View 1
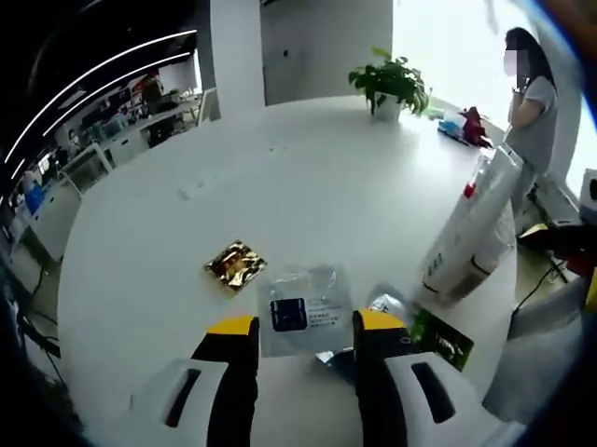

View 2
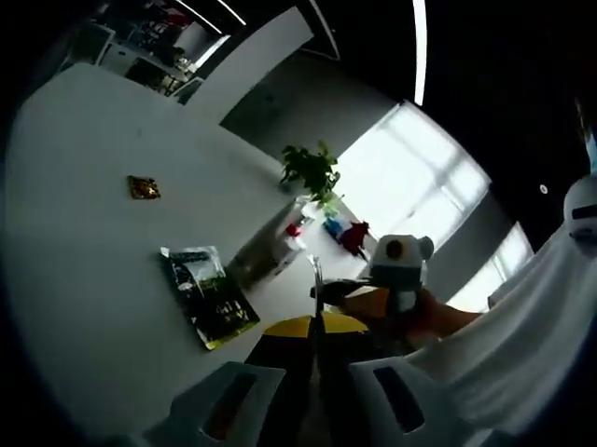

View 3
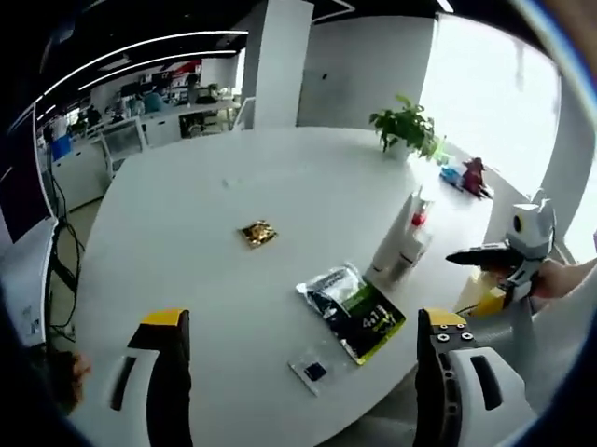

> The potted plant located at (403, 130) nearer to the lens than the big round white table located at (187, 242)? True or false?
False.
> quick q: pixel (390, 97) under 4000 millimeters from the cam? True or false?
True.
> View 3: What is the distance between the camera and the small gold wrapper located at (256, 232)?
393 millimeters.
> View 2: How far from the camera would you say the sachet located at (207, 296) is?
249 millimeters.
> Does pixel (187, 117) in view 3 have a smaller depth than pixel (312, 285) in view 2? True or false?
False.
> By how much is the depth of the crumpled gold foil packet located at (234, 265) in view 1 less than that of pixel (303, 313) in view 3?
38 millimeters.
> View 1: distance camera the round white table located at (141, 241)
268 millimeters.
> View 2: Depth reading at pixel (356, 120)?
2524 millimeters.
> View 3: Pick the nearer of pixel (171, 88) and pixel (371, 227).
Pixel (371, 227).
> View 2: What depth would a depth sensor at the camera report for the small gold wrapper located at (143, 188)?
275 millimeters.
